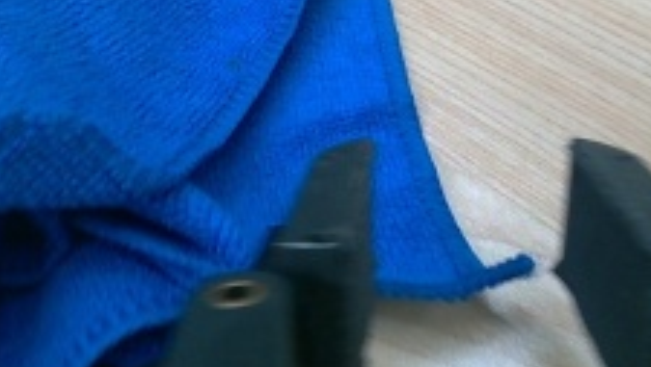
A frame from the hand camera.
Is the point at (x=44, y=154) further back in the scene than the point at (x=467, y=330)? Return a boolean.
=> false
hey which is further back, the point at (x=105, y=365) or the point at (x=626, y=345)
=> the point at (x=105, y=365)
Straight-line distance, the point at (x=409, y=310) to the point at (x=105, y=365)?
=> approx. 5.7 centimetres
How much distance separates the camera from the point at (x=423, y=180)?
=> approx. 14.3 centimetres
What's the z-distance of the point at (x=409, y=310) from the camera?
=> approx. 13.1 centimetres
